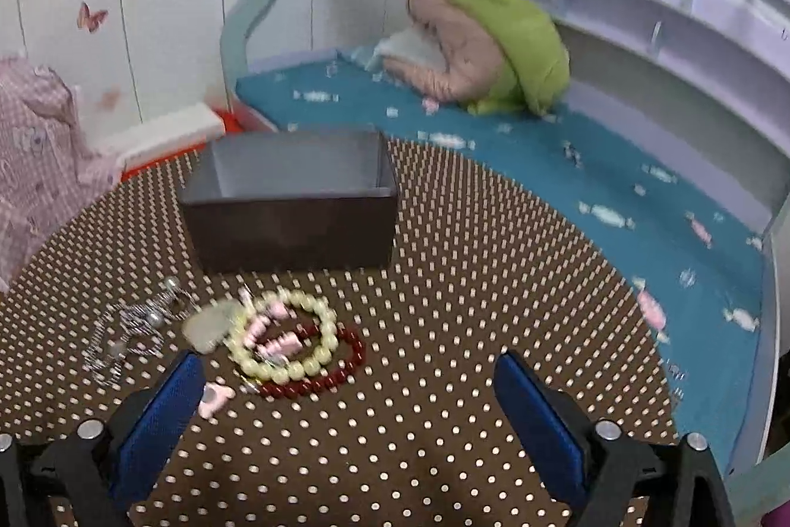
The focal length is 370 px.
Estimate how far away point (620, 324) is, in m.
0.224
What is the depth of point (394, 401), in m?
0.196
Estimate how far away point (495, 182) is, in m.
0.359
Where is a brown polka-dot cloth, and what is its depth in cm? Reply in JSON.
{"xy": [389, 504], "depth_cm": 15.2}
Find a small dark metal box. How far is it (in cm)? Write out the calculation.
Location: (264, 201)
Edges: (180, 204), (398, 198)
Size in pixels = sqrt((398 - 180)**2 + (204 - 198)**2) = 218 px
True size ~ 13.9 cm
Distance from the camera = focal length * true size / size in pixels = 370 * 13.9 / 218 = 23.6 cm
